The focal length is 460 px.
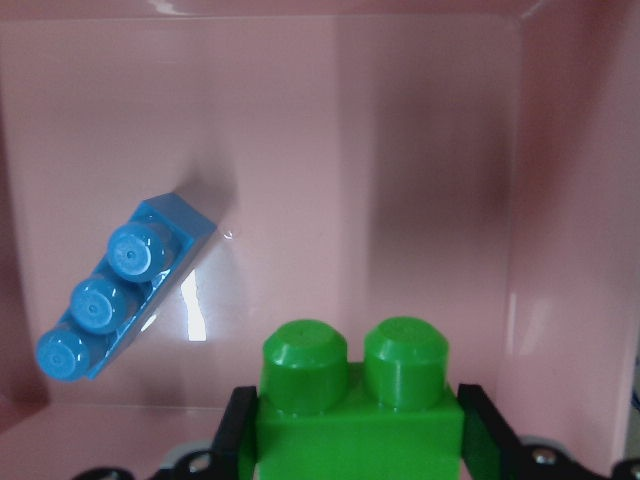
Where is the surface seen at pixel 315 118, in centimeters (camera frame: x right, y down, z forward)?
(-0.3, -6.5, 24.5)

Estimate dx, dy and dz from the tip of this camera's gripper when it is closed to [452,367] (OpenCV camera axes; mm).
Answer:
(64, 15, 108)

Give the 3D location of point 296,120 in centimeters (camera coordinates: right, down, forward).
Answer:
(-1.3, -6.4, 24.5)

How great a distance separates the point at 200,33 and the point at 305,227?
0.114 metres

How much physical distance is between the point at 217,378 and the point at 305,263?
89 mm

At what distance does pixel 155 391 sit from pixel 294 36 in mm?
218

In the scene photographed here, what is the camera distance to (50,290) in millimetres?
270

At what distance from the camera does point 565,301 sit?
0.203 m

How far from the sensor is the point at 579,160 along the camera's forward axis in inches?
7.47

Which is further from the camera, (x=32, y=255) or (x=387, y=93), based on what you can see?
(x=32, y=255)

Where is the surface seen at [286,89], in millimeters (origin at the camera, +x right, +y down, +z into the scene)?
(-18, -79, 242)

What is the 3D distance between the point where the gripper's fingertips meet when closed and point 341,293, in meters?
0.107

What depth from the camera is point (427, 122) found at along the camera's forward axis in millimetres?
243

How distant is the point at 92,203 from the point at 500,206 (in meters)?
0.224

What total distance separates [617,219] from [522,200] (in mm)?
74

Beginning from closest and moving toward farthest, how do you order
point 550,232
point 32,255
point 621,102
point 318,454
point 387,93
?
point 318,454 < point 621,102 < point 550,232 < point 387,93 < point 32,255

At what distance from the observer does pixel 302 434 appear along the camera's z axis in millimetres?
135

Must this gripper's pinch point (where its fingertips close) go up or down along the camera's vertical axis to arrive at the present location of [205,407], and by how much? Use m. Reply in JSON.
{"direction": "down", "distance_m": 0.043}

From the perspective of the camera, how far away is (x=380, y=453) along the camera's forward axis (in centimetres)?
13.8

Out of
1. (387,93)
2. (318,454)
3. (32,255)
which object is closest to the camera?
(318,454)

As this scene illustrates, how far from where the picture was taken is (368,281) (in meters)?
0.261

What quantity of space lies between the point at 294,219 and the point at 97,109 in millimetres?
120

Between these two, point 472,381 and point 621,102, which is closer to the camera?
point 621,102

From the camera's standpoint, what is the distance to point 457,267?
0.844 ft

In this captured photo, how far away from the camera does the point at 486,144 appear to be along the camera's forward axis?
0.800ft

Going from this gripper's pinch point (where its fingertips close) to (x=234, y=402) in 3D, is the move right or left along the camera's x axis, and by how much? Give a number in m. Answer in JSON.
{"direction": "left", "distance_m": 0.039}

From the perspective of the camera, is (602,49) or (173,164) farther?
(173,164)
